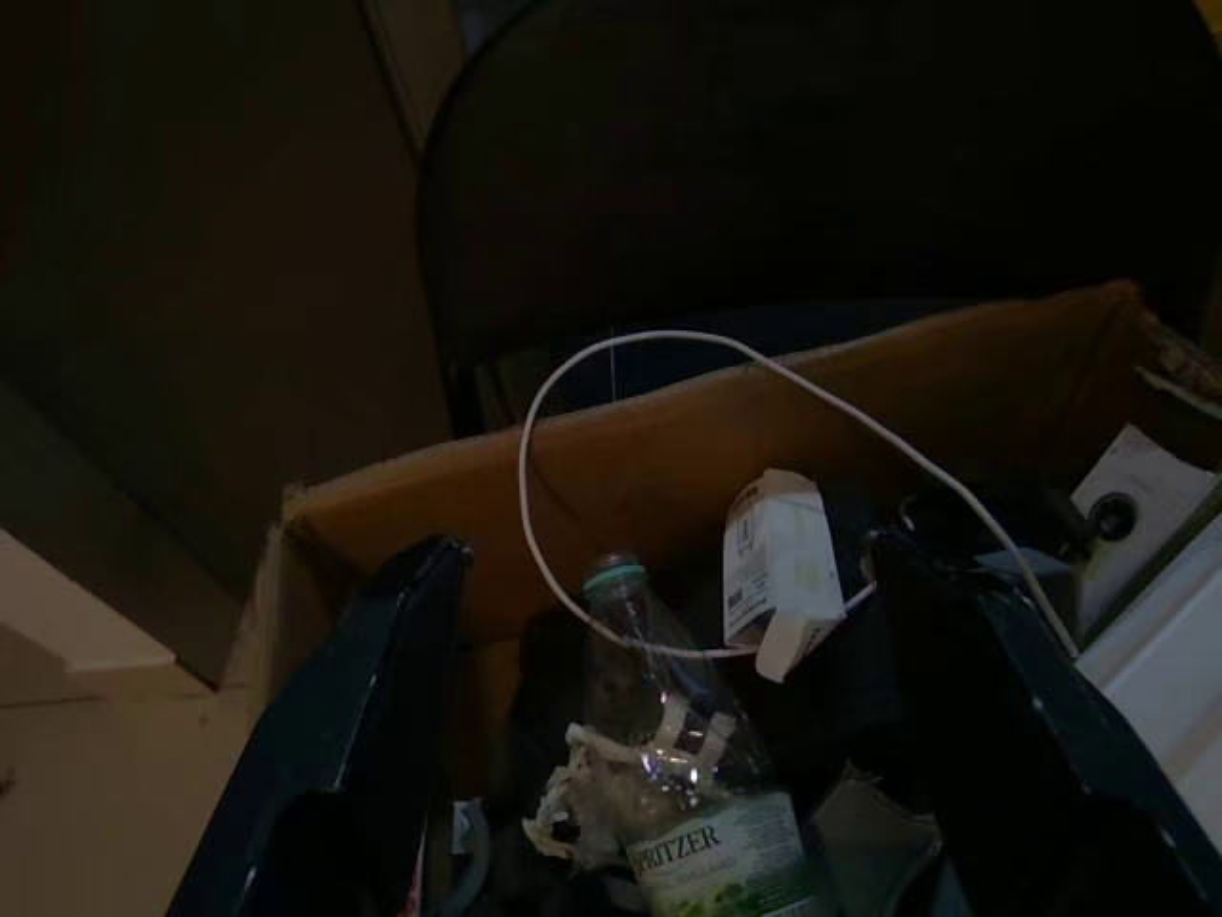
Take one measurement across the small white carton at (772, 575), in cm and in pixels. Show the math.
Physical size ≈ 5.6 cm
Opposite edges: (722, 575), (837, 575)
Size in the image = 837 - 722 = 115 px
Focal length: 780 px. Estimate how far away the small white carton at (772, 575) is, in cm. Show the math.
Depth = focal length * physical size / size in the image = 780 * 5.6 / 115 = 38.0 cm
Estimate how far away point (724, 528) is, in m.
0.462
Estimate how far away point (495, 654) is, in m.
0.512
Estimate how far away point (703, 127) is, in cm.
40.7
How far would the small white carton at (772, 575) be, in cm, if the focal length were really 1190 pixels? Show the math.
Depth = focal length * physical size / size in the image = 1190 * 5.6 / 115 = 57.9 cm
